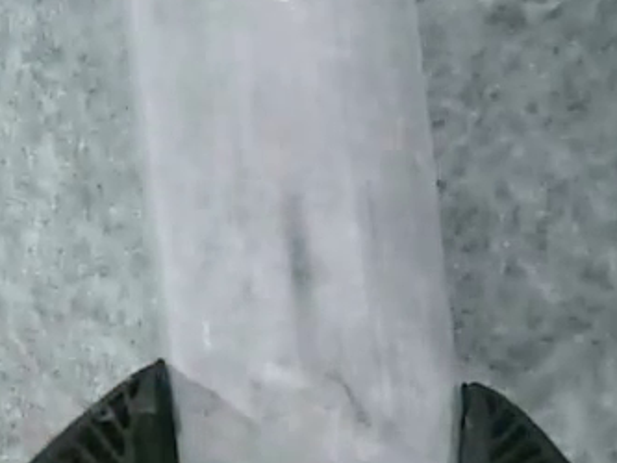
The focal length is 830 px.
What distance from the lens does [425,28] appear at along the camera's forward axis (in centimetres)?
15.1

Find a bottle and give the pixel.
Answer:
(291, 197)

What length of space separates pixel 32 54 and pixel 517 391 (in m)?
0.14

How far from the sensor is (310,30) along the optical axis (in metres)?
0.13

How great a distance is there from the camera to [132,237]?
0.645ft

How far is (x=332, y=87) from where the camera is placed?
13.1cm

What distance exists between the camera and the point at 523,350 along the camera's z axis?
14.8 centimetres

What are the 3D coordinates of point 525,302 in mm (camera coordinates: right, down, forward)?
(38, 13, 147)

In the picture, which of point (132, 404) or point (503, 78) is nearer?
point (132, 404)

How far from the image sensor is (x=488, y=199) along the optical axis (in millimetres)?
149

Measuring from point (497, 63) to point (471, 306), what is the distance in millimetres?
43

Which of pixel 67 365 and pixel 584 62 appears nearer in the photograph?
pixel 584 62

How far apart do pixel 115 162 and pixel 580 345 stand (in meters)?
0.11

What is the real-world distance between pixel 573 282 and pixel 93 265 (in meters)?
0.12

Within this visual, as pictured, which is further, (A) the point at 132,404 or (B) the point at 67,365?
(B) the point at 67,365

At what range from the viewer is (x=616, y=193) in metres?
0.14

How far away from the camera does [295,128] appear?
0.428 feet

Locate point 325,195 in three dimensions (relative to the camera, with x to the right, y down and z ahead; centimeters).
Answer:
(0.3, -0.6, 13.0)
